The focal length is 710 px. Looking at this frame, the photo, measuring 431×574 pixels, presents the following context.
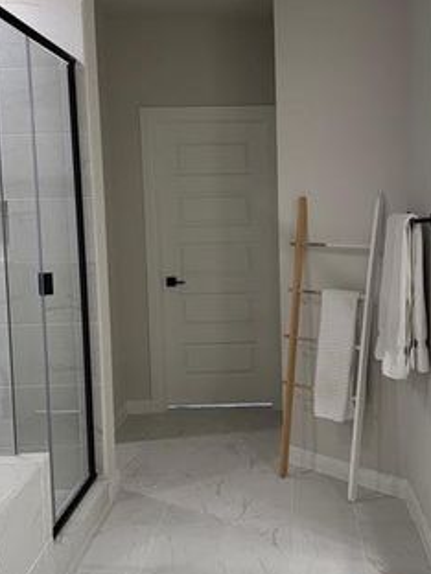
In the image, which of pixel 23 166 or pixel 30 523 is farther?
pixel 23 166

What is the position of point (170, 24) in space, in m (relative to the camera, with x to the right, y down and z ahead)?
(-0.30, -1.76, 4.77)

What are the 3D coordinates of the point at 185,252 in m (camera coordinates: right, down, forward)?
(-0.20, -0.24, 4.96)

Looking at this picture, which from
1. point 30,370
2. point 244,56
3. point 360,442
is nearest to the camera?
point 30,370

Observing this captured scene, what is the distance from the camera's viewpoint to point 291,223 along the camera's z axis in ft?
12.2

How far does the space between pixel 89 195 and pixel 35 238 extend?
1.53 ft

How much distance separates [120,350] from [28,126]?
90.9 inches

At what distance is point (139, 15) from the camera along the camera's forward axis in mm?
4680

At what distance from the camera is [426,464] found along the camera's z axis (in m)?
2.84

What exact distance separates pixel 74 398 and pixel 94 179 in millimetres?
1011

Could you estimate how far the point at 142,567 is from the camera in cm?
290

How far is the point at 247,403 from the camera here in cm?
508

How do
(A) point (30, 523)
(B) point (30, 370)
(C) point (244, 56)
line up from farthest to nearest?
1. (C) point (244, 56)
2. (B) point (30, 370)
3. (A) point (30, 523)

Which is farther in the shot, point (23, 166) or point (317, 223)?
point (317, 223)

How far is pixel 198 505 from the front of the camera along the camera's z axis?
11.4ft

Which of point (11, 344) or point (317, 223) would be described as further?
point (317, 223)

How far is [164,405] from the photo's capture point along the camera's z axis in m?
5.07

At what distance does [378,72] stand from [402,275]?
1168 mm

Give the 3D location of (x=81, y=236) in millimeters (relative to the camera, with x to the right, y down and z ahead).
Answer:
(-613, -237, 3377)

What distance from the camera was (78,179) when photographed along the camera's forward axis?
3361 millimetres

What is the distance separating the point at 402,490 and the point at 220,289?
2.06 meters

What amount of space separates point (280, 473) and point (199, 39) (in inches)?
113

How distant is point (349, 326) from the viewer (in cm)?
349
